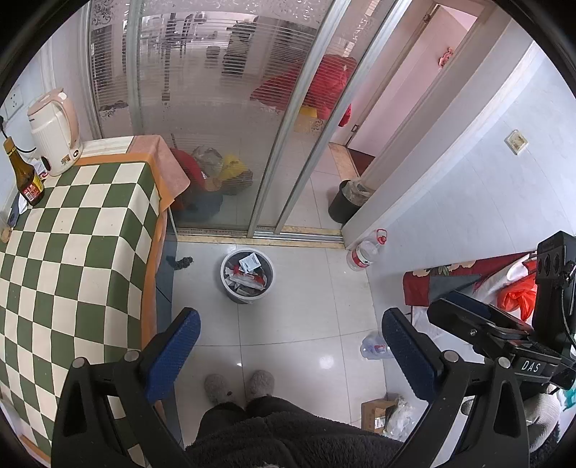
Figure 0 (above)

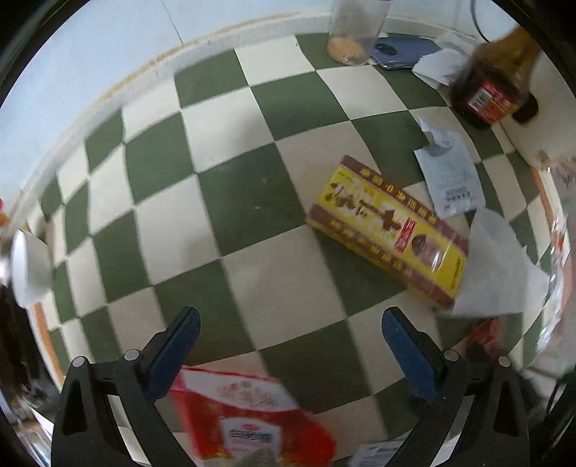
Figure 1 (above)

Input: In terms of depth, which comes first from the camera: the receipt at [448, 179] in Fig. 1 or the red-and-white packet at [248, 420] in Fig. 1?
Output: the red-and-white packet
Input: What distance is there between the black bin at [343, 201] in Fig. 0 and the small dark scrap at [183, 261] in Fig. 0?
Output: 3.6 ft
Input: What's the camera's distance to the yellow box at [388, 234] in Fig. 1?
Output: 0.6 ft
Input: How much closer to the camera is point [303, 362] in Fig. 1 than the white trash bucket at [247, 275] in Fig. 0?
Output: 2.8 ft
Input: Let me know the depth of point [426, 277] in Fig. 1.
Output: 0.6 ft
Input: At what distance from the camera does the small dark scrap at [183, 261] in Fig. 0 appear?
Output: 3.7 ft
